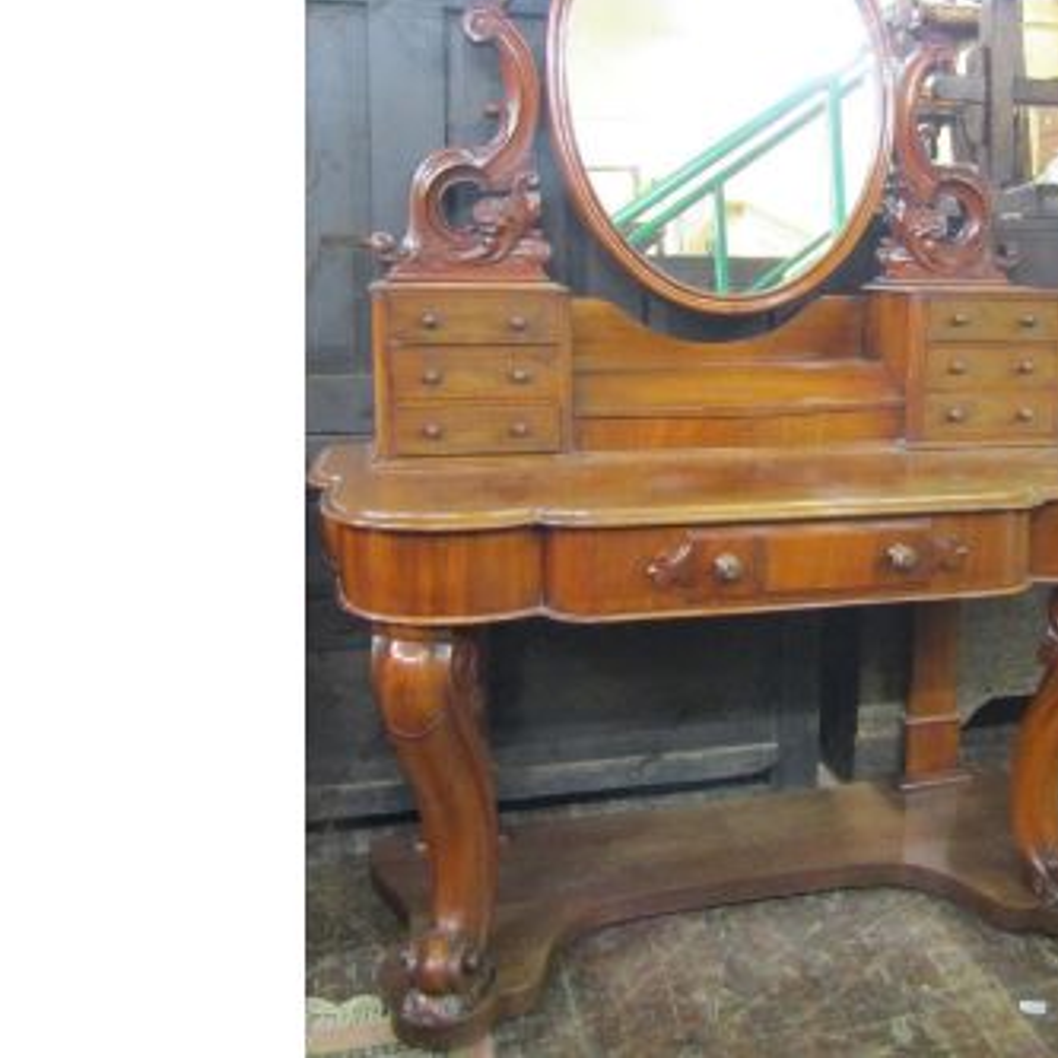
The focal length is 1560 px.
farther of the platform base @ <722, 875> and the long central drawer @ <783, 563>:
the platform base
estimated depth of the mirror glass:
2.44 m
the bank of small drawers @ <471, 370> distance from viewpoint:
2.22 m
3D dist the mirror glass @ <722, 87> to the long central drawer @ <783, 563>:
0.82 m
pixel <926, 884> distance from lens:
2.47 m
